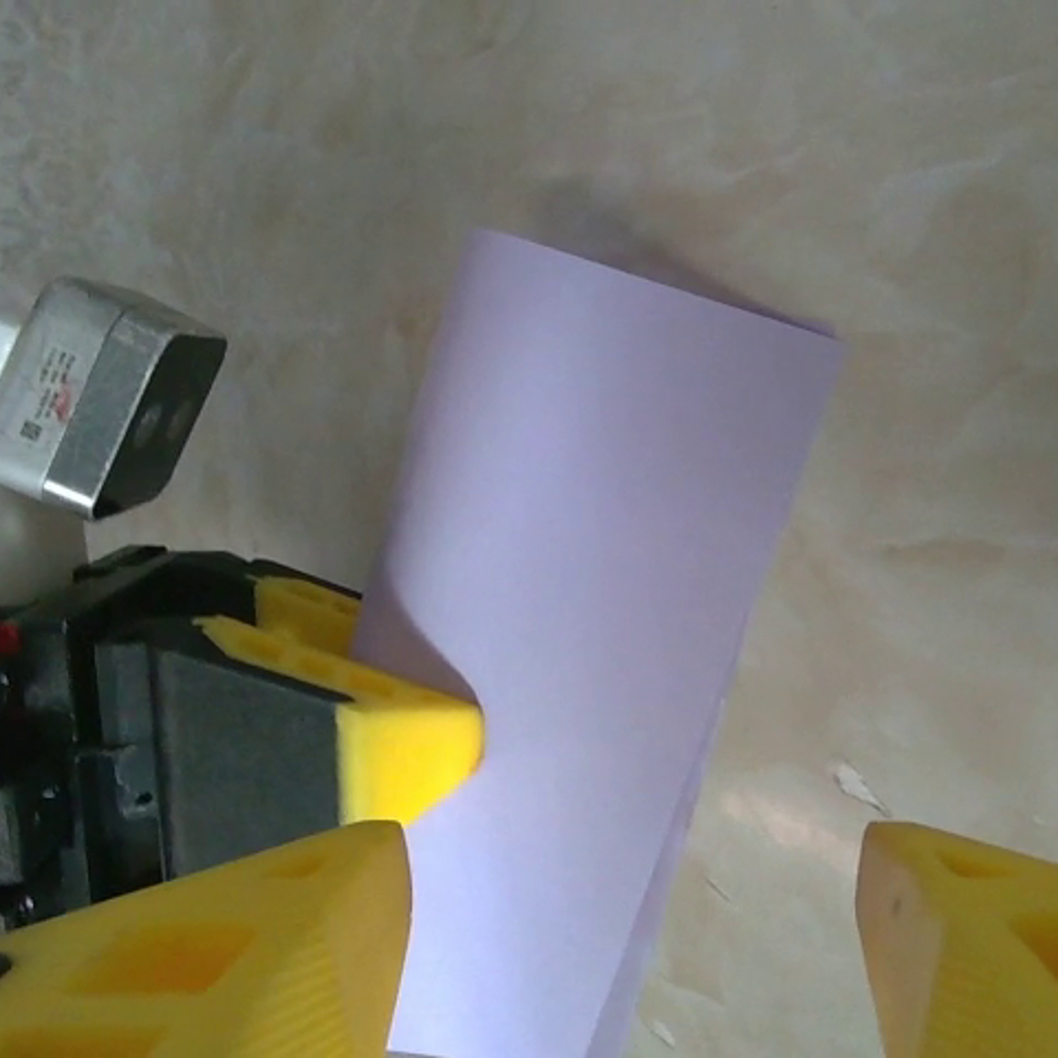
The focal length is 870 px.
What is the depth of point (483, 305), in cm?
19.1
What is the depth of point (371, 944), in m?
0.081
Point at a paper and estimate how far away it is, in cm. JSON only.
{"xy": [598, 618], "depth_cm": 19.0}
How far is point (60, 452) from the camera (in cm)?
15.9
